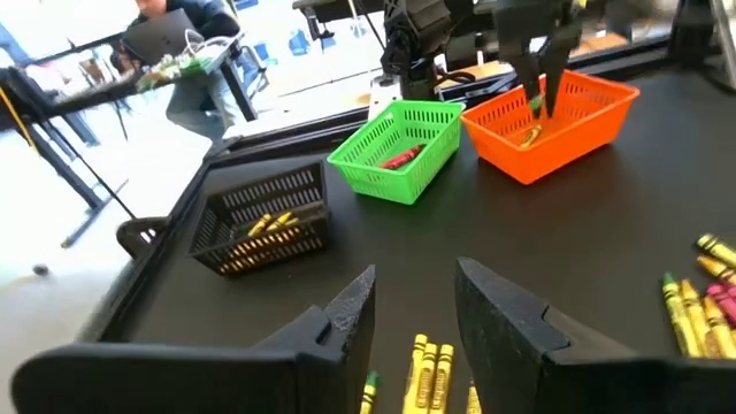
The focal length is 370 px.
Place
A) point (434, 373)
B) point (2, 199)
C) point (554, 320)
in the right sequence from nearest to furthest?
point (554, 320) < point (434, 373) < point (2, 199)

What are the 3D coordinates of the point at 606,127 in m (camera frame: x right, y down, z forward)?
(0.248, -0.088, 0.389)

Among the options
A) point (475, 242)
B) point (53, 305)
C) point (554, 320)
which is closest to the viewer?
point (554, 320)

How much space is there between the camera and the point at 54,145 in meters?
2.377

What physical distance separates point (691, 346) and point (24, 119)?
2439 mm

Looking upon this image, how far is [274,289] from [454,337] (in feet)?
0.623

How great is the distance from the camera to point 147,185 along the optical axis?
8.318ft

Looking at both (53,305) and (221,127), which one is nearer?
(53,305)

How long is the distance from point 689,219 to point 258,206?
0.443 meters

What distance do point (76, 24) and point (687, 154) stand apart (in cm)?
369.0

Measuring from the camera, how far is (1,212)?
9.280 ft

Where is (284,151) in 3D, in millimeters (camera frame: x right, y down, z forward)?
(-139, -95, 598)

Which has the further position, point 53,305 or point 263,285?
point 53,305

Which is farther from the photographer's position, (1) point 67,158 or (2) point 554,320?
(1) point 67,158

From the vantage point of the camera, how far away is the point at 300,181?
1.506 feet

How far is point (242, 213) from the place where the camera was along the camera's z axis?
0.470 metres

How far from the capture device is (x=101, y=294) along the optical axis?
5.936ft

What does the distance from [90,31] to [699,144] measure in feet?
11.985

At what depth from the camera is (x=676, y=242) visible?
30.4 centimetres

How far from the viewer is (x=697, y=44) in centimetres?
47.6

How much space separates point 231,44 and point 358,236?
75.07 inches

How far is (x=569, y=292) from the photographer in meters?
0.295

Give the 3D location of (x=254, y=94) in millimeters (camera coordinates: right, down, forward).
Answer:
(-757, -750, 2405)
